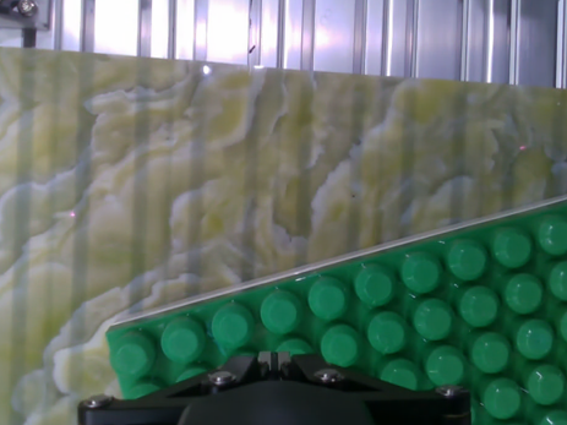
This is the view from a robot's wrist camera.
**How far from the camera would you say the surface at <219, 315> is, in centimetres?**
34.5 cm

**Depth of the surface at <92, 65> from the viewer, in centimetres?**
39.7 cm

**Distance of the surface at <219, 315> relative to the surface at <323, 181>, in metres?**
0.132 m

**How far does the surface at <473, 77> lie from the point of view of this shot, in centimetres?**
43.0 cm

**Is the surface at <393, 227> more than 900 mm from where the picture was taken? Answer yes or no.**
no

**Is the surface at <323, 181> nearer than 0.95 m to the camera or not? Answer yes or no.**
yes

